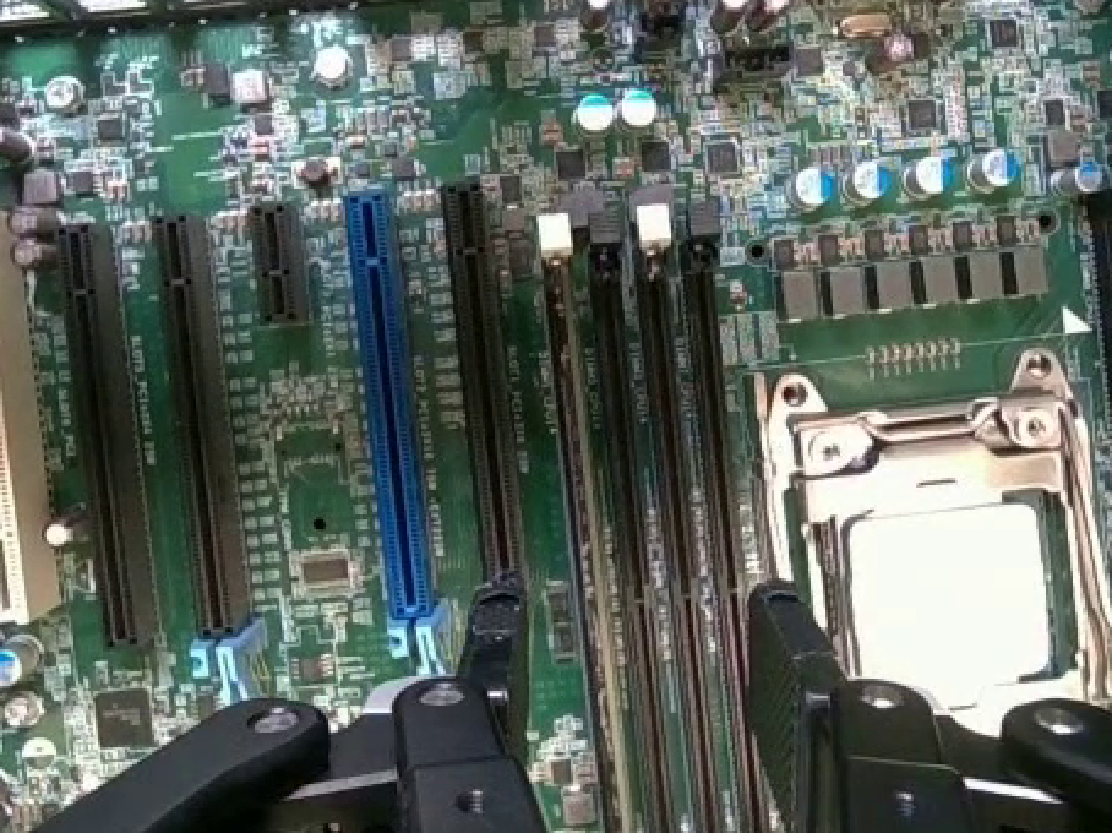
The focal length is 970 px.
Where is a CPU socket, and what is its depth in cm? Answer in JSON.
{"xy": [951, 535], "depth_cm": 20.9}
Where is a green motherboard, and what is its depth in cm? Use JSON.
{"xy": [292, 432], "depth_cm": 21.1}
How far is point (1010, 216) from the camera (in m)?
0.21
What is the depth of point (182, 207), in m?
0.21
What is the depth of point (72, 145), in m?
0.21
